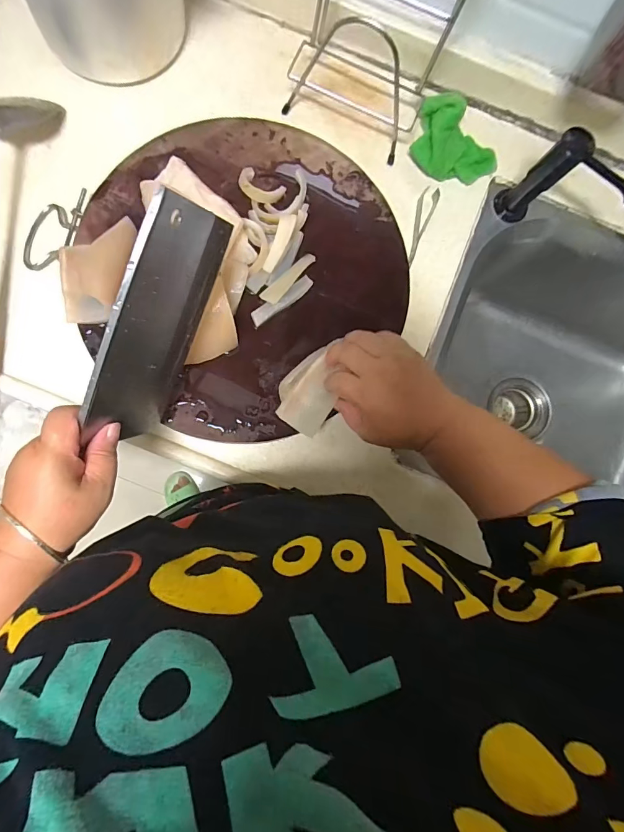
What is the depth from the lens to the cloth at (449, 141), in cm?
50.9
